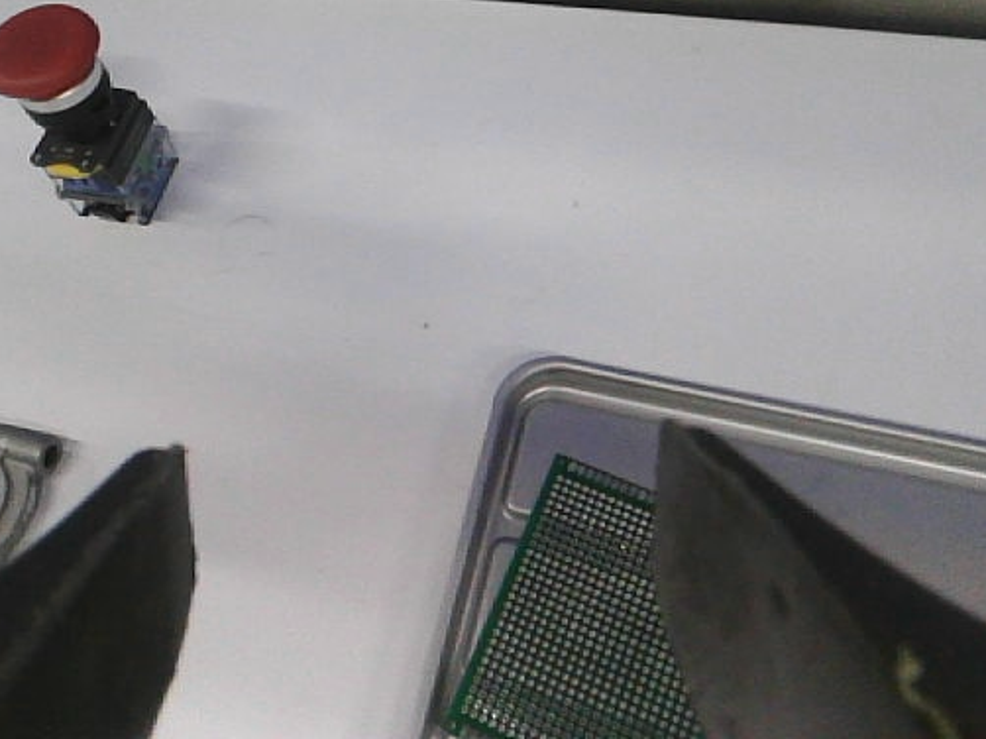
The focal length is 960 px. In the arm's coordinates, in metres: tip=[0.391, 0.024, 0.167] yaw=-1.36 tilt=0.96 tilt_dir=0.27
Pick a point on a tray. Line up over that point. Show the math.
Tray: at (943, 504)
Going straight down, the gripper lands at: (482, 722)
Gap right in the image ≈ 0.125 m
Gap up in the image ≈ 0.049 m
Image right, in the arm's axes = (cos(yaw), sin(yaw)) = (cos(-1.36), sin(-1.36)) = (0.209, -0.978)
Image up, in the arm's axes = (-sin(yaw), cos(yaw)) = (0.978, 0.209)
Move = gap right × image right + gap up × image up = 0.125 × (0.209, -0.978) + 0.049 × (0.978, 0.209) = (0.074, -0.112) m
New position = tip + move = (0.391, 0.024) + (0.074, -0.112) = (0.465, -0.088) m
Distance to move = √(0.074² + (-0.112)²) = 0.134 m
Already lined up (within 0.02 m)? 0.134 ≥ 0.02, so no
